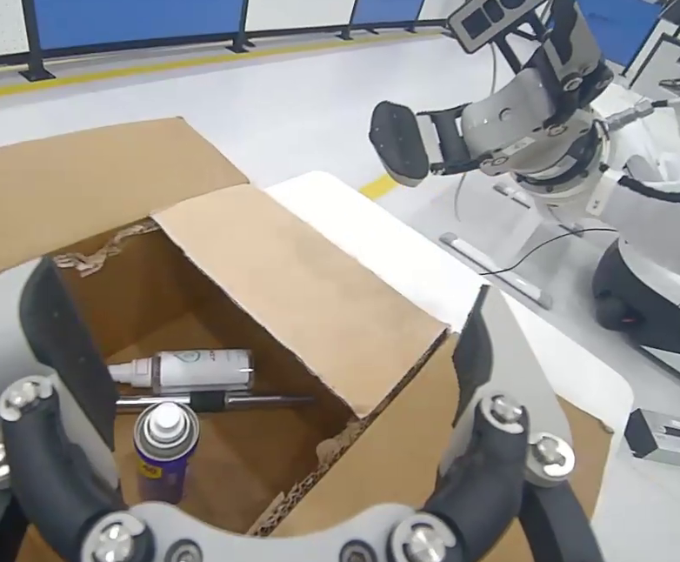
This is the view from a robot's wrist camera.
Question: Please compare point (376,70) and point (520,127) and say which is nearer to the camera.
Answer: point (520,127)

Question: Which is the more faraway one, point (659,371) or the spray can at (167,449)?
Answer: point (659,371)

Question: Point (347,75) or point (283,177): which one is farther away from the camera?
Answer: point (347,75)

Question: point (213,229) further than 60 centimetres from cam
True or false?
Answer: false

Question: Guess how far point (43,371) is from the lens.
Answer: 7.5 centimetres

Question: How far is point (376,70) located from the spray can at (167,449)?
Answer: 375.6 centimetres

